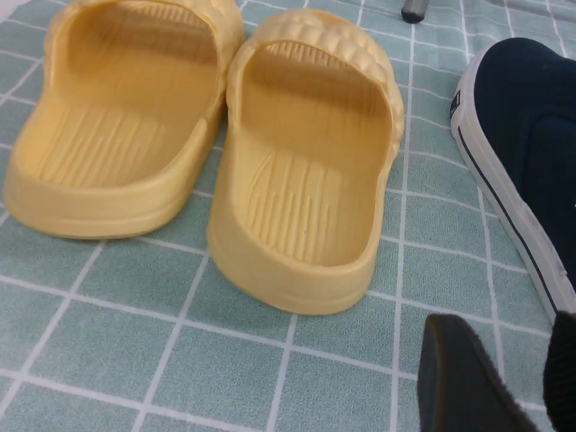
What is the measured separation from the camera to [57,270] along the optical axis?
0.855 ft

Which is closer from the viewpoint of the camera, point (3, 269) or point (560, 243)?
point (3, 269)

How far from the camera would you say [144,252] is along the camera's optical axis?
281 mm

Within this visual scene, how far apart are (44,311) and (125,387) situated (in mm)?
51

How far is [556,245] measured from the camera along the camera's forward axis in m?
0.299

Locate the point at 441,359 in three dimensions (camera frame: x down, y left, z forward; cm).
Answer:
(2.6, -2.8, 9.8)

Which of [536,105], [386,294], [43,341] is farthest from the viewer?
[536,105]

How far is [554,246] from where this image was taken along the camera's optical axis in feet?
0.984

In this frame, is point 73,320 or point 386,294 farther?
point 386,294

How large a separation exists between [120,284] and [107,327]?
0.079 ft

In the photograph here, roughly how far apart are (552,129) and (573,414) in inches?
10.17

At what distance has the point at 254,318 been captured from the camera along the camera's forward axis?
26.7 cm

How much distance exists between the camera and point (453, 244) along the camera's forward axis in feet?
1.066

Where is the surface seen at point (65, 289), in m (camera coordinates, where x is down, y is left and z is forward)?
(0.034, 0.103, 0.253)

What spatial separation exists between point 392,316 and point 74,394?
0.507 ft

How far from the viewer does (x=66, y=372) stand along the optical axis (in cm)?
23.3

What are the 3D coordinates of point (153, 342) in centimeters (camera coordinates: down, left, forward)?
(5.8, 6.1, 24.9)

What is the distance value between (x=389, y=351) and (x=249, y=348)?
0.070m

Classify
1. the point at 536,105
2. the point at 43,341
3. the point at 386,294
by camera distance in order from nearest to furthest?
the point at 43,341
the point at 386,294
the point at 536,105

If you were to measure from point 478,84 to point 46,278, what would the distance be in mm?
297

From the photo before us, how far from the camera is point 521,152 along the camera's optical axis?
0.331 meters

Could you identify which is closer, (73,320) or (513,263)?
(73,320)

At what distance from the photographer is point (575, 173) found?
0.300 metres
